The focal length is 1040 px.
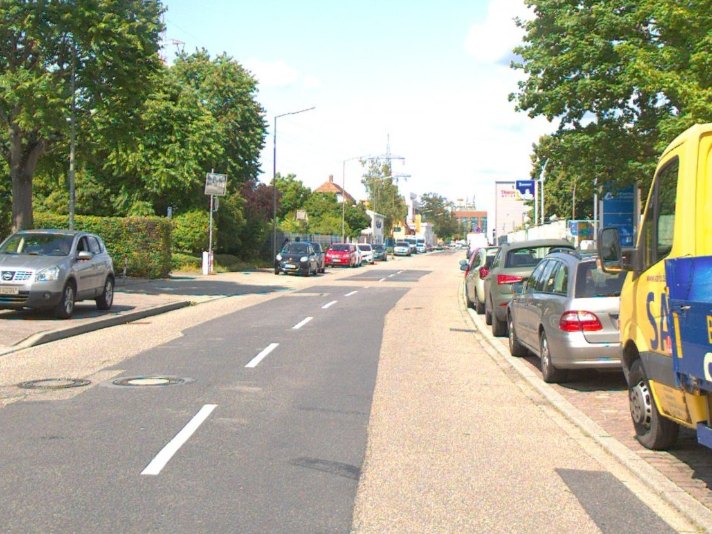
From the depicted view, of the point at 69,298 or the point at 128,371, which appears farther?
the point at 69,298

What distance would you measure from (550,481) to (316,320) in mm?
13922

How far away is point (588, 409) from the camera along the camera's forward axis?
10318 millimetres

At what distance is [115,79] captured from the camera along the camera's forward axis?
92.6 ft

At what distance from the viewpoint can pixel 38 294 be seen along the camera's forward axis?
60.4ft

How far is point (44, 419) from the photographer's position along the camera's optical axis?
9153 millimetres

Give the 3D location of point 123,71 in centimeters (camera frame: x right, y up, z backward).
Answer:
(-624, 498, -2759)

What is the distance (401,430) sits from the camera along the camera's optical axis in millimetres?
8914

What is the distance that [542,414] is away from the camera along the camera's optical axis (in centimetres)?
1005

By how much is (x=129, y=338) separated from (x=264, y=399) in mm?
7691

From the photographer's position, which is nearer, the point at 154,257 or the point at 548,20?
the point at 548,20

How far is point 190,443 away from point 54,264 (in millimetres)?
11727

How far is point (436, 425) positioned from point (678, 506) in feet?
9.60

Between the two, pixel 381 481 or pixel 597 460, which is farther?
pixel 597 460

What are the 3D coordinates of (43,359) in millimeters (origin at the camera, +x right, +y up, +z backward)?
(-4240, -1200, -14026)

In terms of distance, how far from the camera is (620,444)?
847cm

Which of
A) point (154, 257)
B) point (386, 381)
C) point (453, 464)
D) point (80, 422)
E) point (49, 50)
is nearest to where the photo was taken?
point (453, 464)

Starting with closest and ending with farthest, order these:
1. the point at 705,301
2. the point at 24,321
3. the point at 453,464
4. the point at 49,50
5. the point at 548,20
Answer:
the point at 705,301 < the point at 453,464 < the point at 24,321 < the point at 548,20 < the point at 49,50

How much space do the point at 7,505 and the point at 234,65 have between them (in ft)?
167

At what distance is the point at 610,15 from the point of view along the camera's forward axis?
79.6 ft

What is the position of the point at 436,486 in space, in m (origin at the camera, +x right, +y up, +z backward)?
(0.53, -1.37, -6.86)

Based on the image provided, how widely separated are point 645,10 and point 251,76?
37497 millimetres

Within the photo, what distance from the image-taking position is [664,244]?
7673mm
